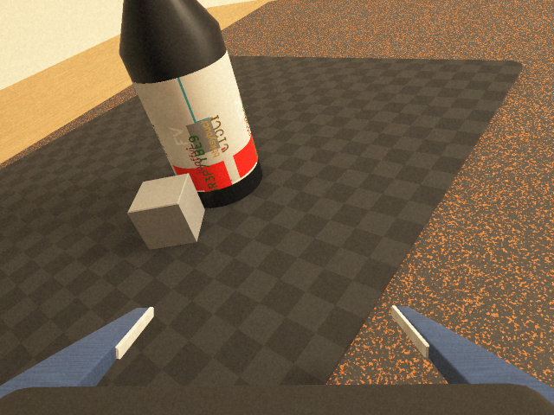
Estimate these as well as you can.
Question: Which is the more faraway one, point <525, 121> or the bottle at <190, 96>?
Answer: point <525, 121>

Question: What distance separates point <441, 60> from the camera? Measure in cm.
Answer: approx. 38.9 centimeters

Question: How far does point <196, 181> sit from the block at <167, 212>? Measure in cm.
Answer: approx. 3.8 centimeters

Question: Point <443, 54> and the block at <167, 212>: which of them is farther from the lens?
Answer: point <443, 54>

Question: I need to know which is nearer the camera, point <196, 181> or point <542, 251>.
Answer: point <542, 251>

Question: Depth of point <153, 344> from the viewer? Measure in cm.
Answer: approx. 19.2 centimeters

